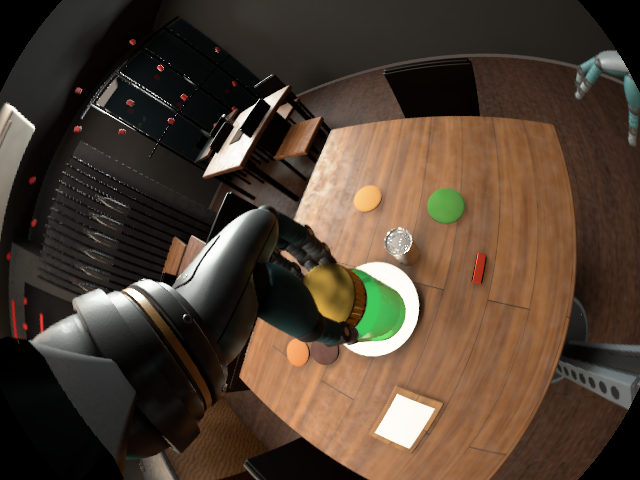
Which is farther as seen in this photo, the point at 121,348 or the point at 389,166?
the point at 389,166

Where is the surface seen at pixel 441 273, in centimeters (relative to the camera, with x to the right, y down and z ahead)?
(30.8, 8.5, 47.4)

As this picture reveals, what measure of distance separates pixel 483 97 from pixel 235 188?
2.850m

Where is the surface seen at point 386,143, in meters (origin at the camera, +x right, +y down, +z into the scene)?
(0.252, -0.366, 0.721)

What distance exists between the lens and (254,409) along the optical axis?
150.7 centimetres

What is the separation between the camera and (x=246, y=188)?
292.7 centimetres

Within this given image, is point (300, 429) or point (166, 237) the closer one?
point (300, 429)

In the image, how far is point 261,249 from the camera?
105 mm

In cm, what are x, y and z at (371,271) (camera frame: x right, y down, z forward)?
(14.4, 8.8, 57.8)

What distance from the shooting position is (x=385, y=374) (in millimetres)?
460

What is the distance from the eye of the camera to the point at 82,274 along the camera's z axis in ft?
4.000

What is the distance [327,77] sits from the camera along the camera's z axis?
272.4cm

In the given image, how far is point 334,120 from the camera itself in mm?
2269

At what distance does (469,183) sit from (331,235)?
480mm

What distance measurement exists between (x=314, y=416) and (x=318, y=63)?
3817mm

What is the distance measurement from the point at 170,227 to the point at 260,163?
5.180 ft

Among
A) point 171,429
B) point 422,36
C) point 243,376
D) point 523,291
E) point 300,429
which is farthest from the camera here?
point 422,36

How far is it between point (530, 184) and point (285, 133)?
6.340 feet

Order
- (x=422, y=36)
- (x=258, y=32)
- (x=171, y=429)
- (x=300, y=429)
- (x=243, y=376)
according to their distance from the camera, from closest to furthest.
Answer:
(x=171, y=429) < (x=300, y=429) < (x=243, y=376) < (x=422, y=36) < (x=258, y=32)

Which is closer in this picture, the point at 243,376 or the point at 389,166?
the point at 389,166

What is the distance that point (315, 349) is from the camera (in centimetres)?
59.5

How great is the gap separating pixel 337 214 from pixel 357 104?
6.876ft

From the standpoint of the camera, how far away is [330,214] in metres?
0.763
